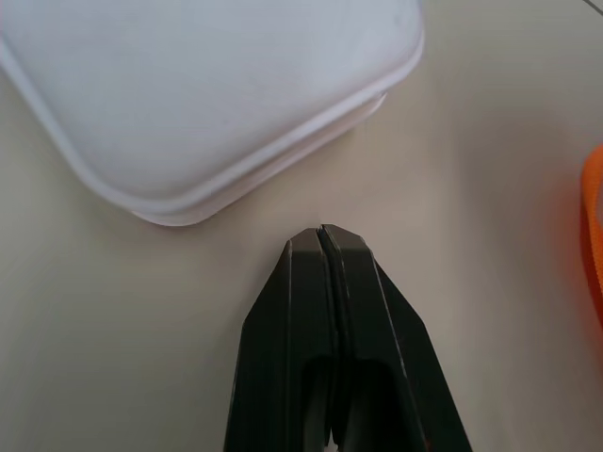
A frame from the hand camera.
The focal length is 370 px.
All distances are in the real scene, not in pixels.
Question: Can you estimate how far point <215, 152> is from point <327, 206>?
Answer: 1.7 inches

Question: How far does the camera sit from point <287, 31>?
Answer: 3.2 inches

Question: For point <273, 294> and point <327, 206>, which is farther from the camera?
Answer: point <327, 206>

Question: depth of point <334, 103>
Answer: 3.2 inches

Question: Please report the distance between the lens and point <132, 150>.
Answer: 2.8 inches

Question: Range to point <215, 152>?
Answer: 2.8 inches

